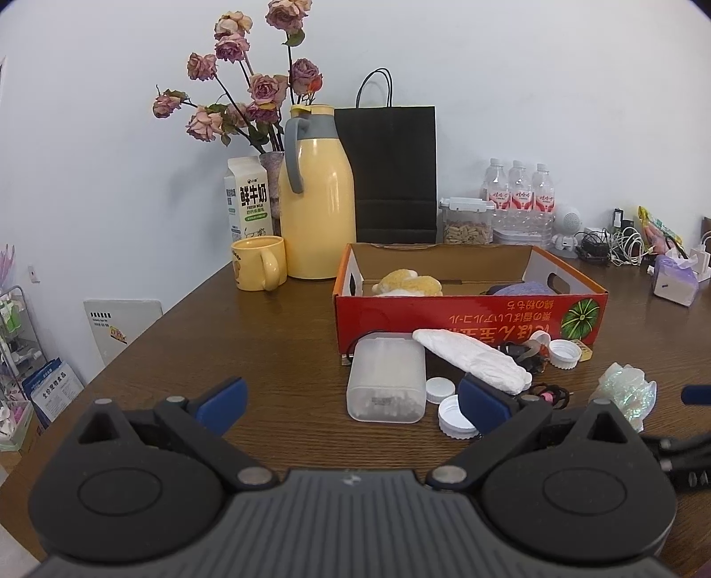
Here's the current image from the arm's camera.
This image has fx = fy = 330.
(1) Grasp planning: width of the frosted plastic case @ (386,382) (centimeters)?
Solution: Around 6.2 centimeters across.
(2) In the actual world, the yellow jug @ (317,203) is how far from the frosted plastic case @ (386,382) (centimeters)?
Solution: About 37.4 centimeters apart.
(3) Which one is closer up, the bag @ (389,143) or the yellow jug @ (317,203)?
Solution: It's the yellow jug.
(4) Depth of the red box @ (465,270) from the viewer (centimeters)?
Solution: 54.3 centimeters, roughly.
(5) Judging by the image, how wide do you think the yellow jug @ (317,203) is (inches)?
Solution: Approximately 5.2 inches.
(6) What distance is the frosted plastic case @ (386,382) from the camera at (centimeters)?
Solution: Depth: 25.3 centimeters.
